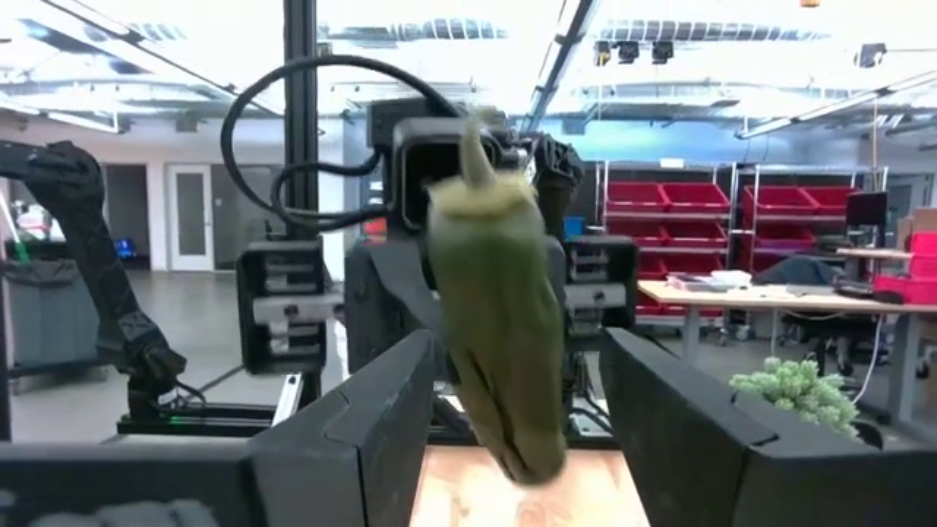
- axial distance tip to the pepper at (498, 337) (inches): 0.2
